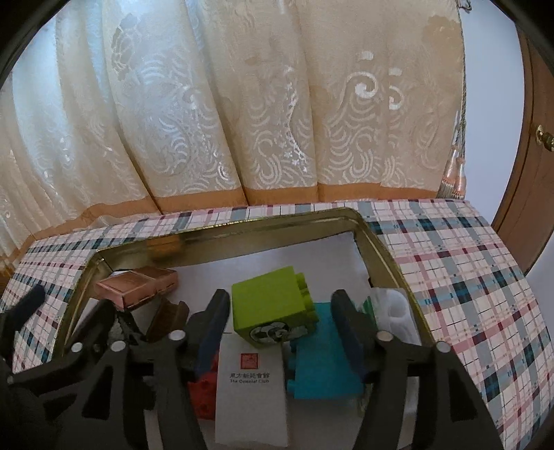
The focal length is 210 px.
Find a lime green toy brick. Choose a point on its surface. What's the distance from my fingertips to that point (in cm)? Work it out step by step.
Where the fingertips would meet: at (281, 297), depth: about 12.9 cm
Lime green toy brick: at (270, 312), depth: about 10.3 cm
Forward = object depth - fingertip depth = 10.3 - 12.9 = -2.6 cm
Right of the fingertips: about -0.6 cm
Down from the fingertips: about 0.1 cm
Total distance = sqrt(forward^2 + right^2 + down^2) = sqrt((-2.6)^2 + (-0.6)^2 + 0.1^2) = 2.7 cm
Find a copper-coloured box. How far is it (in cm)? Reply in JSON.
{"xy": [137, 286], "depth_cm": 13.9}
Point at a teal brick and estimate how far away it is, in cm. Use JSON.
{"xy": [320, 367], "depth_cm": 10.2}
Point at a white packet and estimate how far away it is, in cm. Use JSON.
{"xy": [391, 308], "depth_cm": 10.3}
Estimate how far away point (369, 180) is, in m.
0.26
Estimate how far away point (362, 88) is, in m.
0.17
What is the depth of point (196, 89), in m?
0.17
